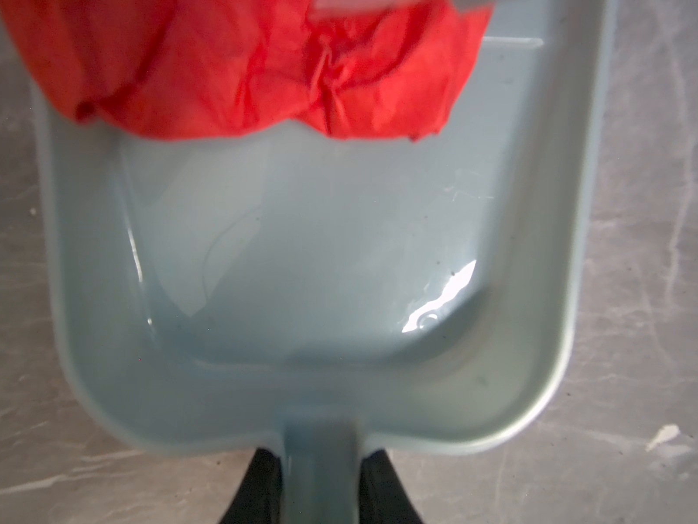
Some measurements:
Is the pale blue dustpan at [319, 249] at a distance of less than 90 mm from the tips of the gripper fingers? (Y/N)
Y
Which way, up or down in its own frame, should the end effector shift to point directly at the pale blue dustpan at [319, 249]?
up
